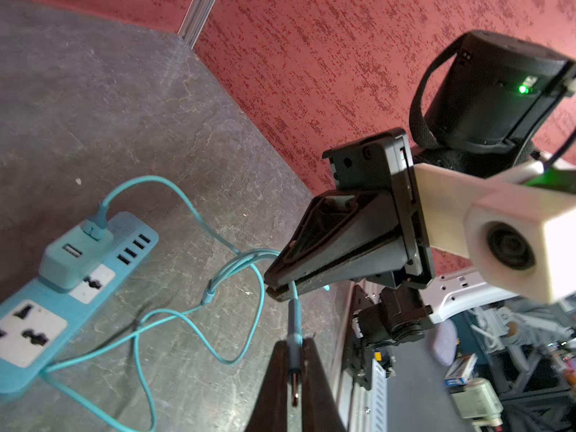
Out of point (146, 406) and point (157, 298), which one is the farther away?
point (157, 298)

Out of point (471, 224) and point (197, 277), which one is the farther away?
point (197, 277)

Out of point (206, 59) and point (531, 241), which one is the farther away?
point (206, 59)

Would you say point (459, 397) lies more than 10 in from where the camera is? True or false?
True

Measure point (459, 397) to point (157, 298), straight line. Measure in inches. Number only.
29.3

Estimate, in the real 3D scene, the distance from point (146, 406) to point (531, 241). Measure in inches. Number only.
12.0

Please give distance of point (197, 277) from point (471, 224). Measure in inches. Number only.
12.1

